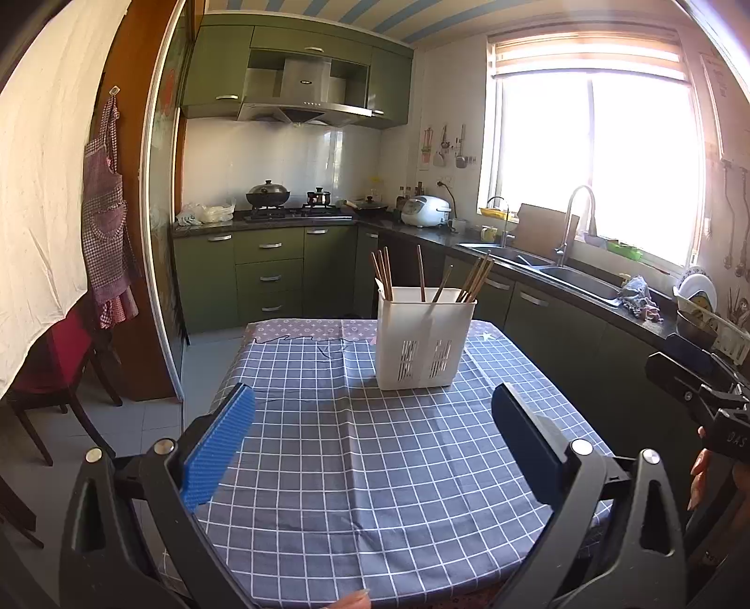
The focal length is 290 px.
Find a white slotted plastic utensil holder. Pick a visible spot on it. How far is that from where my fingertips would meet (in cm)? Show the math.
Where the fingertips would meet: at (371, 382), depth ≈ 13.1 cm
White slotted plastic utensil holder: at (420, 341), depth ≈ 42.3 cm
Ahead = object depth - fingertip depth = 42.3 - 13.1 = 29.2 cm
Right of the fingertips ≈ 7.2 cm
Down from the fingertips ≈ 1.6 cm
Straight-line distance = sqrt(ahead^2 + right^2 + down^2) = sqrt(29.2^2 + 7.2^2 + 1.6^2) = 30.1 cm
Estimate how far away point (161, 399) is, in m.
1.191
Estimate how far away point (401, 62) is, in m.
1.759
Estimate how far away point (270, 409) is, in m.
0.389
